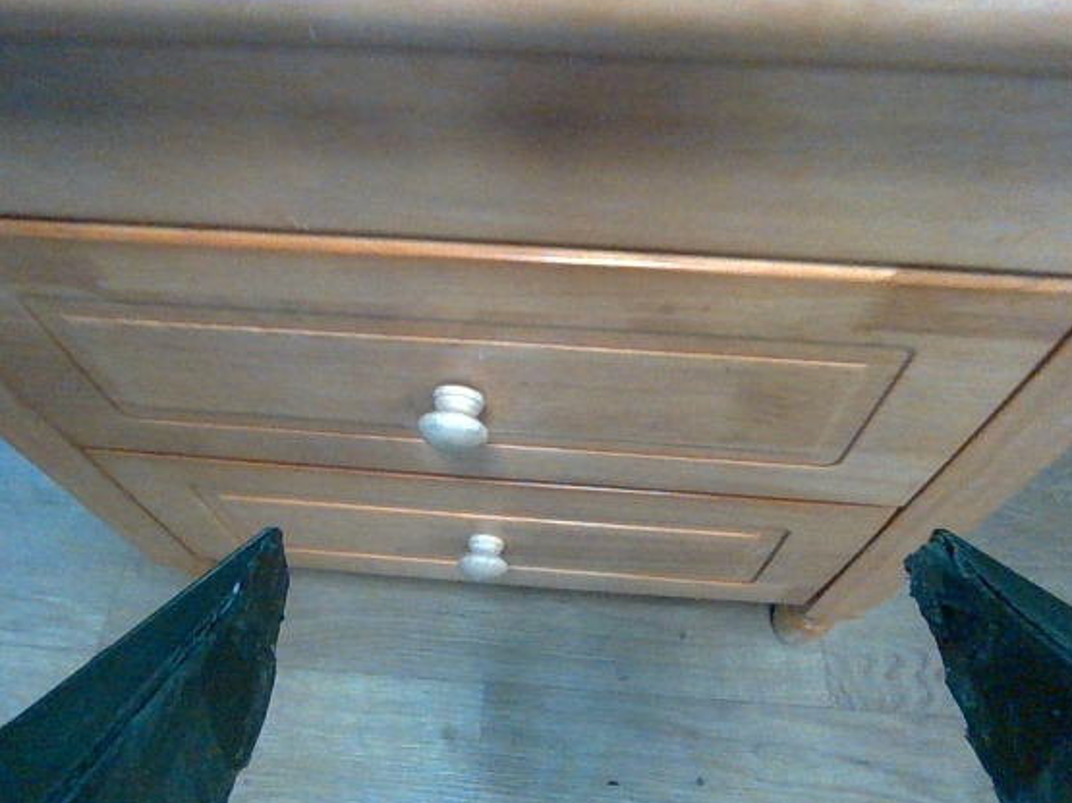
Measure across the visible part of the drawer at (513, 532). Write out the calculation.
Actual size ≈ 35.9 cm
Opposite edges: (146, 506), (849, 557)
Apparent size = √((849 − 146)² + (557 − 506)²) = 705 px
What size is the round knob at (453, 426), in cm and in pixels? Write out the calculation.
Actual size ≈ 2.3 cm
Opposite edges: (453, 385), (453, 452)
Apparent size = 452 − 385 = 67 px
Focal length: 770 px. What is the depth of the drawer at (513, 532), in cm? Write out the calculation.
Distance = focal length × actual size / apparent size = 770 × 35.9 / 705 = 39.2 cm
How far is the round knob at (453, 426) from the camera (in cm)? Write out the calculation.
Distance = focal length × actual size / apparent size = 770 × 2.3 / 67 = 26.4 cm
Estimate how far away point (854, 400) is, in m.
0.255
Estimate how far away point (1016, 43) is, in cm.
13.8
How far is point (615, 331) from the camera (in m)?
0.235
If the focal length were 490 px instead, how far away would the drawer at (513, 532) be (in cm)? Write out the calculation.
Distance = focal length × actual size / apparent size = 490 × 35.9 / 705 = 25.0 cm
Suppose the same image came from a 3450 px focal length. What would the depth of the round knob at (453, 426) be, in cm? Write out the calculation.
Distance = focal length × actual size / apparent size = 3450 × 2.3 / 67 = 118.4 cm
